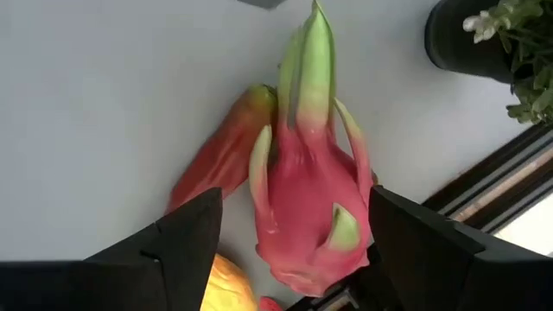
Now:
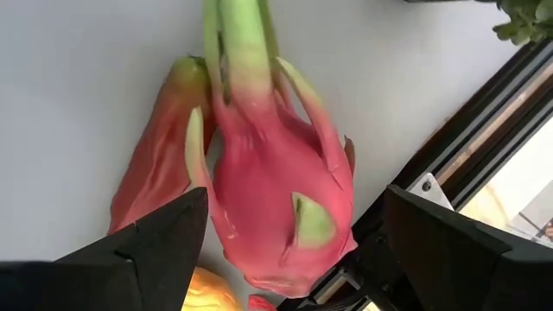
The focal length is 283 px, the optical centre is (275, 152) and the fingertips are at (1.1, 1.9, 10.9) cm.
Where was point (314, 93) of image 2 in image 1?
[358, 130]
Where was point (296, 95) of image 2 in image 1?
[344, 130]
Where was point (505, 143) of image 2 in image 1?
[510, 206]
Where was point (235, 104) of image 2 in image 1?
[296, 128]
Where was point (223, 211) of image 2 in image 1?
[270, 209]
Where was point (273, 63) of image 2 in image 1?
[330, 102]
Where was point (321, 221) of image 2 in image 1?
[351, 230]
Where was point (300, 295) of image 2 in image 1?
[316, 294]
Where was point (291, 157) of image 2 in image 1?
[333, 177]
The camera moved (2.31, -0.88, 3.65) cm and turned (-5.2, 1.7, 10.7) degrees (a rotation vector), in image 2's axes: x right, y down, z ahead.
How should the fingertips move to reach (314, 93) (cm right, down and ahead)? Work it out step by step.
Match in image 1: (358, 130)
Lens distortion: small
Without the rotation = (358, 130) rotated by (5.2, -1.7, -10.7) degrees = (342, 90)
Disparity in x = 342 - 314 = 28 px
Pixels from centre = 342 - 275 = 67 px
Depth = (focal length * move right - pixels from centre * move ahead) / disparity = (283 * 2.31 - 67 * 3.65) / 28 = (653.73 - 244.55) / 28 = 409.18 / 28 = 14.6 cm
Right of the camera = (x - centre x) * depth / focal length = (314 - 275) * 14.6 / 283 = 2.0 cm
Down from the camera = (y - centre y) * depth / focal length = (93 - 152) * 14.6 / 283 = -3.0 cm
From the fingertips = (right, down, depth) - fingertips = (2.0, -3.0, 14.6) - (1.1, 1.9, 10.9) = (0.9, -4.9, 3.7) cm
Between the fingers? no
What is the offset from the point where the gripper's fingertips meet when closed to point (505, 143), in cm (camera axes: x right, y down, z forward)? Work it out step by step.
Match in image 1: (510, 206)
Lens distortion: small
Without the rotation = (510, 206) rotated by (5.2, -1.7, -10.7) degrees = (498, 137)
Disparity in x = 498 - 505 = -7 px, too small to triangulate
Estimated depth ~ 26.2 cm
Right of the camera ~ 21.7 cm
Down from the camera ~ -0.8 cm
From the fingertips = (right, down, depth) - fingertips = (21.7, -0.8, 26.2) - (1.1, 1.9, 10.9) = (20.6, -2.7, 15.3) cm
Between the fingers? no
